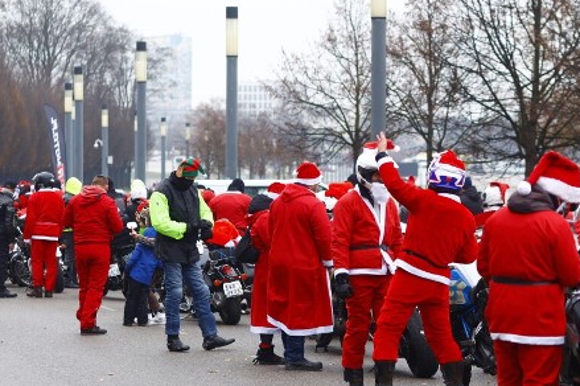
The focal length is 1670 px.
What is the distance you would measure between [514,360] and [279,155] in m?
62.2

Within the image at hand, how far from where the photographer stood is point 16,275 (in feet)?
87.3

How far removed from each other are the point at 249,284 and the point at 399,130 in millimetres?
21813

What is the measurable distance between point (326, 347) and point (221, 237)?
303 centimetres

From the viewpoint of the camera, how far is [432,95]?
128 ft

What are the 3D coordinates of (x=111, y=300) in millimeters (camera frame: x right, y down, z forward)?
(-2535, 1530, 23800)

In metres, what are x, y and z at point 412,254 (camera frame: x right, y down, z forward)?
(0.81, 0.41, 11.14)

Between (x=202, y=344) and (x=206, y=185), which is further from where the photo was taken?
(x=206, y=185)

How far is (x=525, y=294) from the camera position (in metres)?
8.75

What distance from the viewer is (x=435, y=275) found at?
36.6ft

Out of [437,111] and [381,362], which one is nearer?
[381,362]

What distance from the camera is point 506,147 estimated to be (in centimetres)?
3762

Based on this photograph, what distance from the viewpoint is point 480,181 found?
47.2m

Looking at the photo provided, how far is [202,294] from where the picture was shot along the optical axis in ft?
53.0

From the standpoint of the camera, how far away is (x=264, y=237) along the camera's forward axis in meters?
15.1

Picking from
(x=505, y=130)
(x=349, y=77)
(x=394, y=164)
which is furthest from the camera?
(x=349, y=77)

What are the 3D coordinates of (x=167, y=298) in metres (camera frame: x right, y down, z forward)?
(-1.17, 1.00, 15.91)

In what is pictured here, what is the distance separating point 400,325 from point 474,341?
143cm

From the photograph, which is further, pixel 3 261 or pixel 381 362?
pixel 3 261

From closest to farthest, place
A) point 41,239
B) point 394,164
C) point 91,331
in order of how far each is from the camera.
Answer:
1. point 394,164
2. point 91,331
3. point 41,239

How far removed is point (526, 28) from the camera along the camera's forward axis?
34993 millimetres

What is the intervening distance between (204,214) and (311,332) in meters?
3.58

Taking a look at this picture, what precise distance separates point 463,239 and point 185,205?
5414 mm
